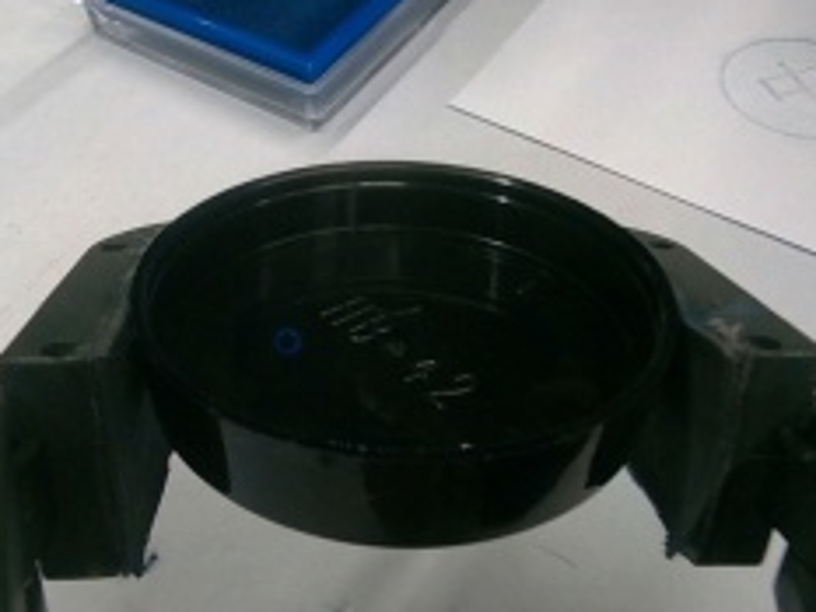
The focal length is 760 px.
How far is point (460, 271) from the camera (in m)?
0.109
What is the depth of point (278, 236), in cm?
10.9
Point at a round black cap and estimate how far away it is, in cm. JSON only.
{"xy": [400, 372], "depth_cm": 9.6}
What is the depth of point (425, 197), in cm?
10.9
